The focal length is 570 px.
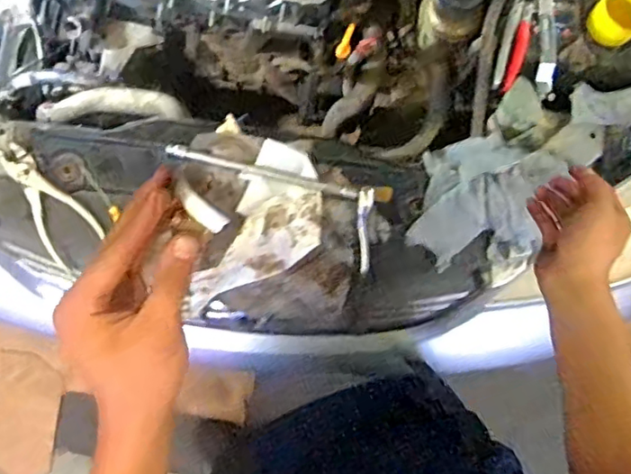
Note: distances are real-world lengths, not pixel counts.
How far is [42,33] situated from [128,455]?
2.888ft

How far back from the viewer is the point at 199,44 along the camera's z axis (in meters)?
1.092

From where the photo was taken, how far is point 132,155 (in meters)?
0.784

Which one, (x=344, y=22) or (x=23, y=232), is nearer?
(x=23, y=232)

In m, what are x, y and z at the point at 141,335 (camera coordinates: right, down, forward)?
(-0.111, 0.061, 0.365)

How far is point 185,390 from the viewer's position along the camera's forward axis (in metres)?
1.564

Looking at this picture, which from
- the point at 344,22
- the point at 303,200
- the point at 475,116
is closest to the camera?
the point at 303,200

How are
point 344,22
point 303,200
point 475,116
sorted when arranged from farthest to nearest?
point 344,22, point 475,116, point 303,200

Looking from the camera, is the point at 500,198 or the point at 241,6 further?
the point at 241,6

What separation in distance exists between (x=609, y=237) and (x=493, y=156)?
0.275 meters

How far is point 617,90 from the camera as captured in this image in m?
0.776

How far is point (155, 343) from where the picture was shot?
371mm

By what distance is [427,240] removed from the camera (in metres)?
0.786

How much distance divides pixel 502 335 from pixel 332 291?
55.7cm

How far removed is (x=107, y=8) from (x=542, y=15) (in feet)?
2.359

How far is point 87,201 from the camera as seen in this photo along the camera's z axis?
788 mm

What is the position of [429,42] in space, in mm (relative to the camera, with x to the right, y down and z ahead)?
(173, -296, 849)

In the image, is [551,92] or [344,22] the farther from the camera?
[344,22]

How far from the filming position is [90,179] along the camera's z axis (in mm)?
781

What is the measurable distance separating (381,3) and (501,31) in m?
0.304

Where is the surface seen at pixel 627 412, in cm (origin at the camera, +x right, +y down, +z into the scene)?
(27.3, 15.1, 52.3)

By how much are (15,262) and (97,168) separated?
0.198m

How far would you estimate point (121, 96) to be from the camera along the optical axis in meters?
0.834
